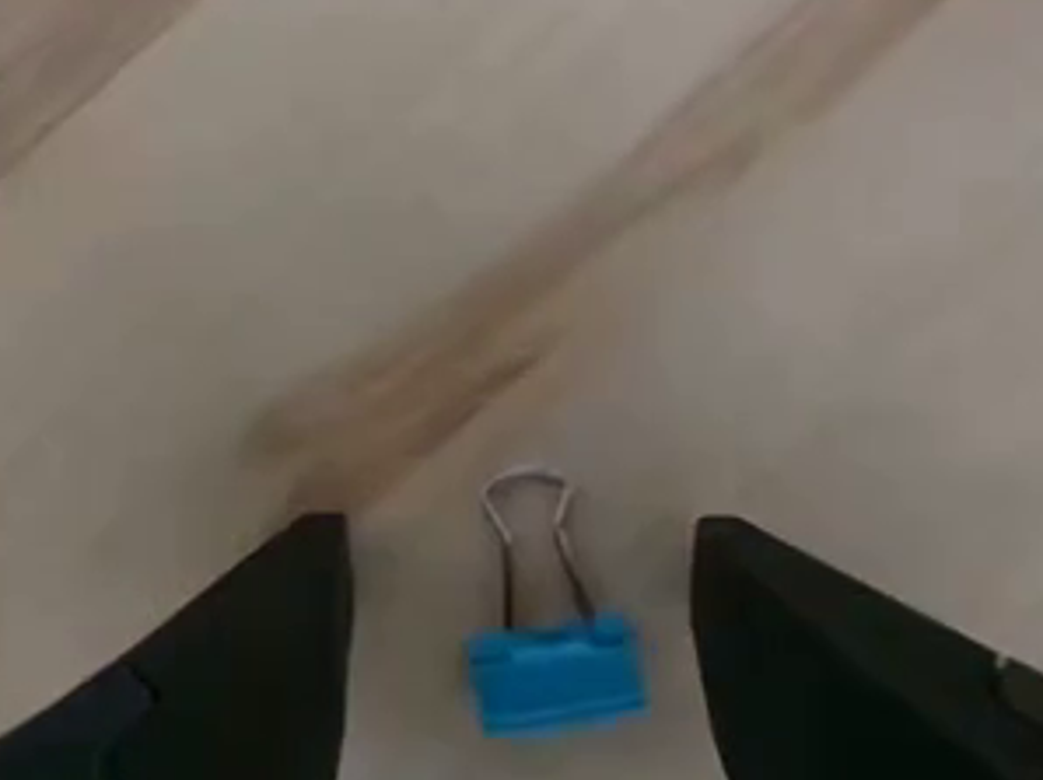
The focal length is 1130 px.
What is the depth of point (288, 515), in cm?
10.7
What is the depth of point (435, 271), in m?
0.11
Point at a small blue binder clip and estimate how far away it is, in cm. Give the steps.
Position in the image: (558, 680)
Opposite edges: (515, 469), (567, 729)
Apparent size = √((567 - 515)² + (729 - 469)²) = 265 px
Real size ≈ 2.4 cm
Depth = focal length × real size / apparent size = 1130 × 2.4 / 265 = 10.2 cm
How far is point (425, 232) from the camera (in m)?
0.11
